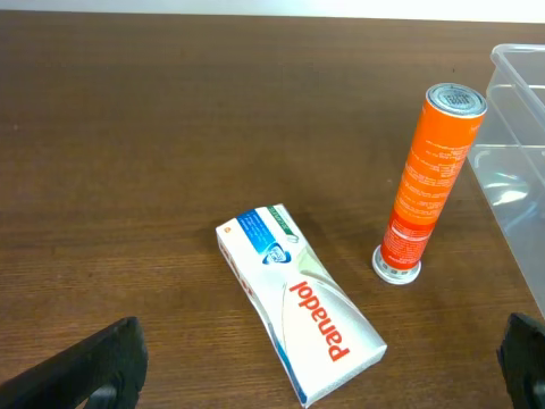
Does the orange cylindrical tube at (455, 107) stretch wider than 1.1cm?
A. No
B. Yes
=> B.
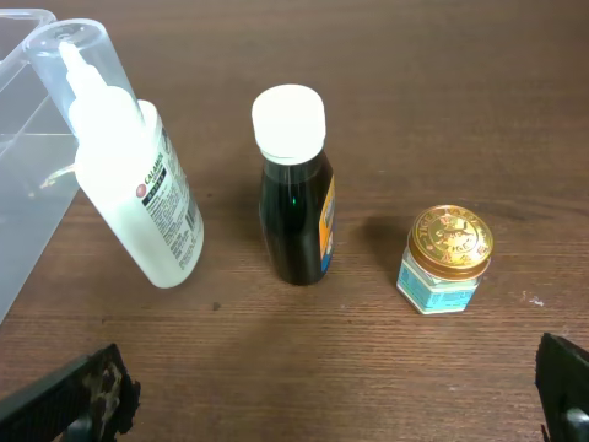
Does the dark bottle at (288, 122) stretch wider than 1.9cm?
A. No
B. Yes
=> B.
